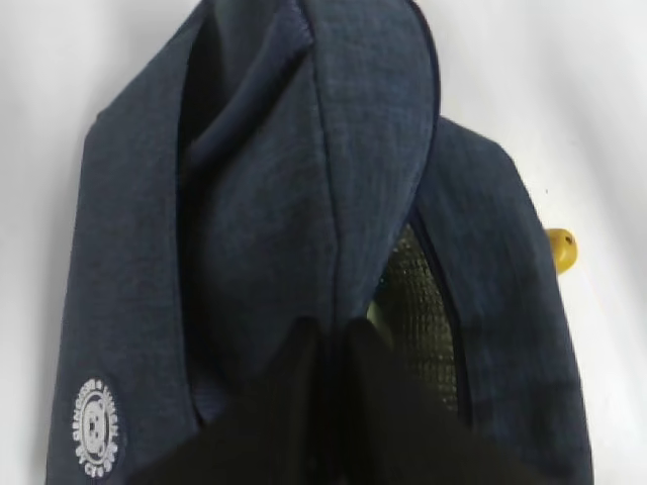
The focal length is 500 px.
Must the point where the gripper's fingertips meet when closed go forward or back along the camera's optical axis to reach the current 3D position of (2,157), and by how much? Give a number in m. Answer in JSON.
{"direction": "forward", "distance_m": 0.171}

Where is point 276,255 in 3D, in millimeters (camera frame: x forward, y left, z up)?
(121, 11, -7)

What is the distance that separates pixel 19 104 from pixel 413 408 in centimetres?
31.2

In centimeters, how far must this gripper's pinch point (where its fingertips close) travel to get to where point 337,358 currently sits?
1.4

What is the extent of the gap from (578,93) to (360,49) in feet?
1.40

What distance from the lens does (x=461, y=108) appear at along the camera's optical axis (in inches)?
16.55

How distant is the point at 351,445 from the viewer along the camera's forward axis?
9.4cm

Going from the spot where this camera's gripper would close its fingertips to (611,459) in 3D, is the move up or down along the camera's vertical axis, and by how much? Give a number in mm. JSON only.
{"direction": "down", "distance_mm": 161}

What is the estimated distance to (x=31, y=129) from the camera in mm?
298

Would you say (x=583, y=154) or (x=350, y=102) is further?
(x=583, y=154)

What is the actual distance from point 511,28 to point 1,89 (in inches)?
15.87

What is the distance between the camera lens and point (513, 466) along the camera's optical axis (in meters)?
0.06

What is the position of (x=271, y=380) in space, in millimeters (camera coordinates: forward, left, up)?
(87, 9, -27)

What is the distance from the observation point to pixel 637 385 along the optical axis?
0.44 meters

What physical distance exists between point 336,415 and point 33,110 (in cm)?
28.5

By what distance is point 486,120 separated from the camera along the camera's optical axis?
430 mm

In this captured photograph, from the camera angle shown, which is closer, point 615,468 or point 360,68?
point 360,68

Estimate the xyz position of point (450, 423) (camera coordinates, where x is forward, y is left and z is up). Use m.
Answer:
(0.075, -0.019, -0.030)

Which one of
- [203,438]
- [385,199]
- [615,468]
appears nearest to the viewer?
[203,438]

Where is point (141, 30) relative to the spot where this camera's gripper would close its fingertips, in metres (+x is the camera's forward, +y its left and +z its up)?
(0.210, 0.123, 0.164)

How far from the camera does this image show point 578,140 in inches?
18.28

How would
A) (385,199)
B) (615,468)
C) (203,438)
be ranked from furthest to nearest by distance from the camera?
(615,468), (385,199), (203,438)

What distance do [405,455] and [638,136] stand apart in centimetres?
53.3

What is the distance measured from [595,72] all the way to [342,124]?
464 mm

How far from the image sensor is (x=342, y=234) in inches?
4.35

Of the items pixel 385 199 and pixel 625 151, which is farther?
pixel 625 151

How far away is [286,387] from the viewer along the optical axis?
3.31 inches
